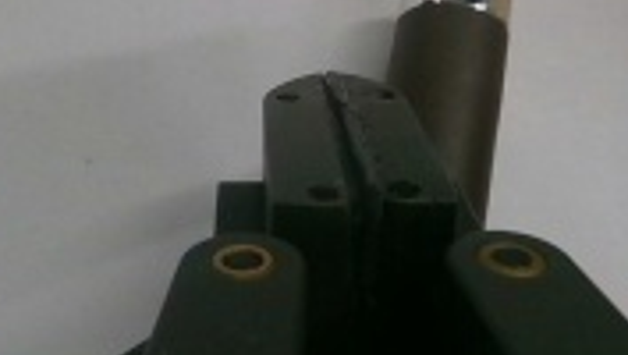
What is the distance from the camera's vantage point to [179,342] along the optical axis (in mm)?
62

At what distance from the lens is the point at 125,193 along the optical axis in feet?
0.38

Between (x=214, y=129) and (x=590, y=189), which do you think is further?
(x=590, y=189)

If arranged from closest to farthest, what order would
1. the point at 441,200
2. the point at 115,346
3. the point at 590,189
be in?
the point at 441,200, the point at 115,346, the point at 590,189

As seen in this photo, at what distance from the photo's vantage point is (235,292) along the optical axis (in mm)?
68

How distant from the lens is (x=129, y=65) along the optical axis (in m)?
0.12

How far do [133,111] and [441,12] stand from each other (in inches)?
1.94

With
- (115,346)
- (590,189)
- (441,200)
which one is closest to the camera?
(441,200)

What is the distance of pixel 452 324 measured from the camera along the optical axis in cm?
7.5

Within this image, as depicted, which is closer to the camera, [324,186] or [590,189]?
[324,186]

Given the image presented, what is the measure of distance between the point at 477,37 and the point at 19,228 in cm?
7.1

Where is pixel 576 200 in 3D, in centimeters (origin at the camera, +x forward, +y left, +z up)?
(15.4, -5.0, -0.4)

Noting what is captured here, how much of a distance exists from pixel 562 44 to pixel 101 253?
0.348ft

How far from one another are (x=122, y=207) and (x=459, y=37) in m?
0.06

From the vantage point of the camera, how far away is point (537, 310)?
6.9 centimetres

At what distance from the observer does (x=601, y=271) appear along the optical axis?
5.96 inches

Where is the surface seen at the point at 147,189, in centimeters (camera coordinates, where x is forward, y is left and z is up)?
(11.6, 2.6, -0.2)

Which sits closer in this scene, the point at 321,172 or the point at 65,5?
the point at 321,172

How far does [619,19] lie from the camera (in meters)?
0.17

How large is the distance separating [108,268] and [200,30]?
0.04 metres

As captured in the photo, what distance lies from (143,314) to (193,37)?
0.152 feet

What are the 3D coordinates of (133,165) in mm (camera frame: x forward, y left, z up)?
(116, 28, 2)

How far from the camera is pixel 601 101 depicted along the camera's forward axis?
16.4 cm
